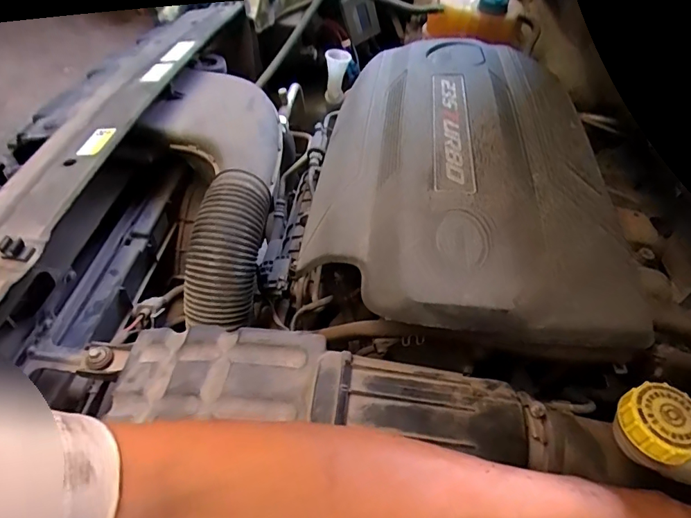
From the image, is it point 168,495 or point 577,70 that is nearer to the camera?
point 168,495

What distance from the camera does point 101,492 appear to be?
160 mm

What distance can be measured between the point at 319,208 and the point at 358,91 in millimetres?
266

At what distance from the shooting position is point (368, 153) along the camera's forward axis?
1.850 feet

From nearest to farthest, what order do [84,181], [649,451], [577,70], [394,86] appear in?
[649,451] → [84,181] → [394,86] → [577,70]

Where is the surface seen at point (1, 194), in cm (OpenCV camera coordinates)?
(-36.5, -6.9, 48.6)

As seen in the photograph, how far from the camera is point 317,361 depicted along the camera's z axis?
0.392m

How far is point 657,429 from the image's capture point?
11.88 inches

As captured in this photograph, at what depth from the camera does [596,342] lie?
390mm

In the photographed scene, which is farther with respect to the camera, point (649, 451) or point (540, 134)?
point (540, 134)

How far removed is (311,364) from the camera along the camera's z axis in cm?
39.0

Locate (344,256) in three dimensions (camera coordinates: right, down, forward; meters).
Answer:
(-0.001, -0.002, 0.451)

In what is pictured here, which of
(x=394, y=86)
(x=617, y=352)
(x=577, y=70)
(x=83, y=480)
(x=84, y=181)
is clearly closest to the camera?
(x=83, y=480)

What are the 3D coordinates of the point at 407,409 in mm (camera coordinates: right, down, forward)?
(50, 121, 368)

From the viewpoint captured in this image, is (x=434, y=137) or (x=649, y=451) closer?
(x=649, y=451)

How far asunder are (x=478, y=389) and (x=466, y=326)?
5.5 centimetres

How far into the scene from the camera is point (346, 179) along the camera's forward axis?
544 mm

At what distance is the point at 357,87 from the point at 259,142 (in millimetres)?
196

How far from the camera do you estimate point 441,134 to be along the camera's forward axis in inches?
21.90

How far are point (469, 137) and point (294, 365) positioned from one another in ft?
1.141

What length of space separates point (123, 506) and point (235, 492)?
41mm

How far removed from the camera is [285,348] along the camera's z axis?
1.324ft

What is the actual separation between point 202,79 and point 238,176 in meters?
0.179
